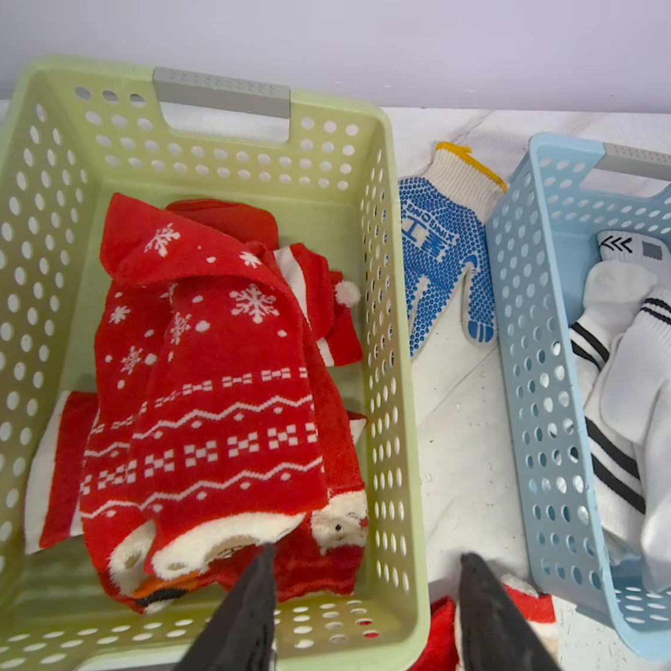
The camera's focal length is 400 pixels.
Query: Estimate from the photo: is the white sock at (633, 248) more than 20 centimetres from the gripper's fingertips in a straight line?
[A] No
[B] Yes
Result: B
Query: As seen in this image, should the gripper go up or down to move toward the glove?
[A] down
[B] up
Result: B
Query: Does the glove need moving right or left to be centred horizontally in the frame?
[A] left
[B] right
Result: A
